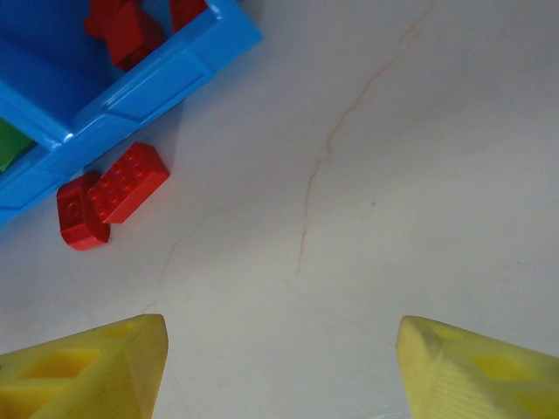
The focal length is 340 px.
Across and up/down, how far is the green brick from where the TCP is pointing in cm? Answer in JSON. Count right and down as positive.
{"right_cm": -20.4, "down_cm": 0.0}
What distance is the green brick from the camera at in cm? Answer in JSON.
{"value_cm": 26.1}
